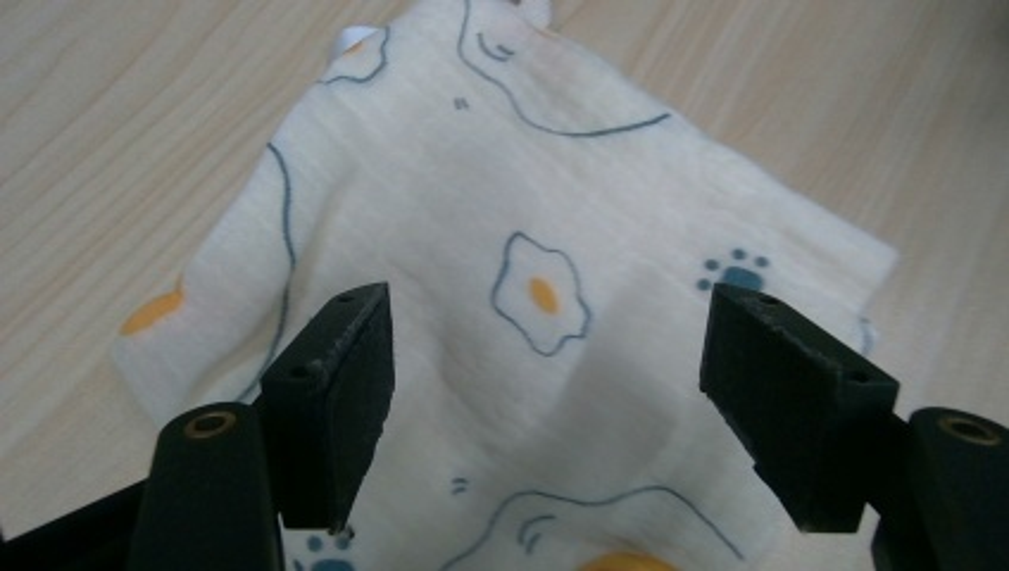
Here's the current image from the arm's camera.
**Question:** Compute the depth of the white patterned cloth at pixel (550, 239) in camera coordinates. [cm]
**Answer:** 13.8

